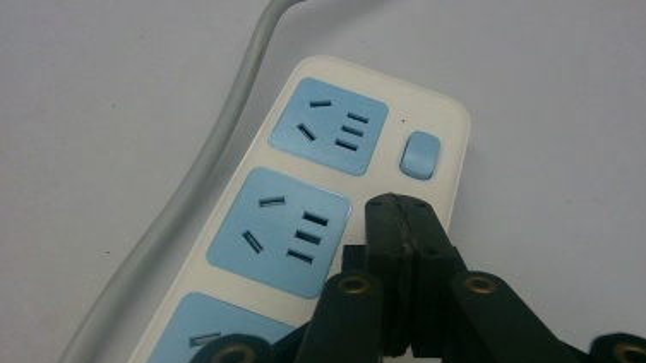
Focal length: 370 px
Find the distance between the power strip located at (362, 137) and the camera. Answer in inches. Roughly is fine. 5
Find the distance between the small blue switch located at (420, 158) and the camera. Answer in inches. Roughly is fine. 5
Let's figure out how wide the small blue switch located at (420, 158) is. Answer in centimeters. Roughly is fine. 1
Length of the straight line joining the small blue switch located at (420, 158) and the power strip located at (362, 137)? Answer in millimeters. 21
